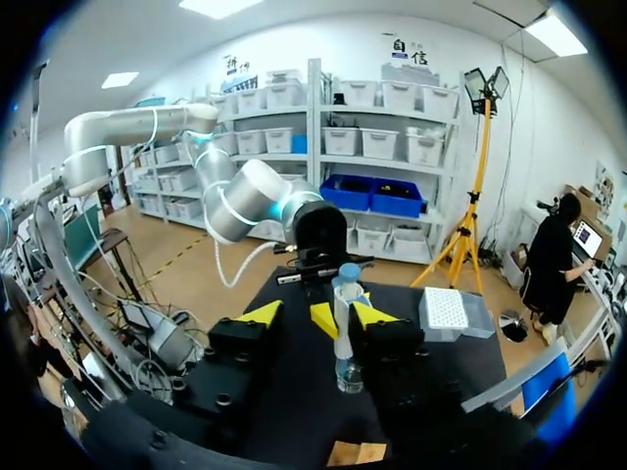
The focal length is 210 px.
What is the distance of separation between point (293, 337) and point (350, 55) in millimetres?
2337

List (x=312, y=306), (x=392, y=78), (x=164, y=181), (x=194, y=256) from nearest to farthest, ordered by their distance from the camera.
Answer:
(x=312, y=306) < (x=392, y=78) < (x=194, y=256) < (x=164, y=181)

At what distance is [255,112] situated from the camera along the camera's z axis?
5.247 ft

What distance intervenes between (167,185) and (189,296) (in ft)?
6.153

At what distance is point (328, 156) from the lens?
5.269ft

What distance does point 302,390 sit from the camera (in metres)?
0.305

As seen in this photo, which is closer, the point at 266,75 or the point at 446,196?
the point at 266,75

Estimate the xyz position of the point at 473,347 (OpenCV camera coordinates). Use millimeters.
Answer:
(381, 290, 333)

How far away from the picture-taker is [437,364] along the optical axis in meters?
0.322

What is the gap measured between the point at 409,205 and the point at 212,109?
145.5 cm

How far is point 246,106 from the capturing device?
1631 mm

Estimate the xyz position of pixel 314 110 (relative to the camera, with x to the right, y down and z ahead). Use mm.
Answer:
(-22, -938, 1449)

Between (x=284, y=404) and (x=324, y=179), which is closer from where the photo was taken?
(x=284, y=404)

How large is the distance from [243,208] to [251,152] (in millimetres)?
1690

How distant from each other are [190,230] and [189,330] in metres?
1.749

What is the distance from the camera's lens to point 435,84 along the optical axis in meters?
1.418

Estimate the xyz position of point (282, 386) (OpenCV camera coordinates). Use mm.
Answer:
(-68, 306, 311)

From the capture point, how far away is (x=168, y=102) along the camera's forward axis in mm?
2320

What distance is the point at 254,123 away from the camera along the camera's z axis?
210.0cm

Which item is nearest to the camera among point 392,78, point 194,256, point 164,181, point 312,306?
point 312,306

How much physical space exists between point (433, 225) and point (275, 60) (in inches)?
100.74

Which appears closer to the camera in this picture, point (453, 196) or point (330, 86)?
point (453, 196)

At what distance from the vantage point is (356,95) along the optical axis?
138.6cm
